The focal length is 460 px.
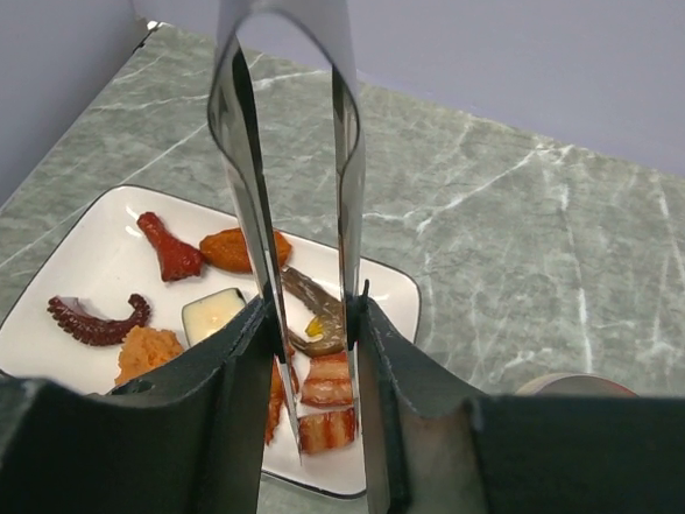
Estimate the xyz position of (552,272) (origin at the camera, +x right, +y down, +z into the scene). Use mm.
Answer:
(176, 13, 382)

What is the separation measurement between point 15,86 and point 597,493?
1.543 ft

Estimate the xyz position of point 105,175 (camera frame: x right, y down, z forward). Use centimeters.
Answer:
(-20.0, -6.9, 37.8)

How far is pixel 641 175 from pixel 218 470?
508mm

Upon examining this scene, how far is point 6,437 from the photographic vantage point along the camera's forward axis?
32mm

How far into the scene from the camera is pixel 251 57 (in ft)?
1.538

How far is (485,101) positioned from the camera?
1.498ft

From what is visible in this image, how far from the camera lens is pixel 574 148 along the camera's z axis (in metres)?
0.458

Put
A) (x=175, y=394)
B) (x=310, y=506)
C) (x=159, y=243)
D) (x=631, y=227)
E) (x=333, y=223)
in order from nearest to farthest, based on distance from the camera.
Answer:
(x=175, y=394) < (x=310, y=506) < (x=159, y=243) < (x=333, y=223) < (x=631, y=227)

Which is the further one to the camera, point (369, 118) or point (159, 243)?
point (369, 118)

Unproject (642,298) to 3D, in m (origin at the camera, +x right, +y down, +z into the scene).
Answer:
(0.249, 0.035, 0.379)

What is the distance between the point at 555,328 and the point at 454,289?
0.082m

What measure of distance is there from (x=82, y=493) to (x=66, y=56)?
0.486m

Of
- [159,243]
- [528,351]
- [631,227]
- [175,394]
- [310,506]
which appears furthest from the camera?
[631,227]

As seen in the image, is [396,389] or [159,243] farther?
[159,243]

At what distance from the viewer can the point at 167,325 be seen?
1.010ft

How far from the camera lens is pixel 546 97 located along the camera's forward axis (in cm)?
43.3

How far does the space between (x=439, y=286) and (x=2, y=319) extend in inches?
12.51

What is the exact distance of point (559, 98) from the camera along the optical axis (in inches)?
16.97

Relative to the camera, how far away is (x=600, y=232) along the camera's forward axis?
16.08 inches

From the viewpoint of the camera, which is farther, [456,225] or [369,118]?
[369,118]

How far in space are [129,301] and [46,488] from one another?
29.6cm

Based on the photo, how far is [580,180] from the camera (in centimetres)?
43.8
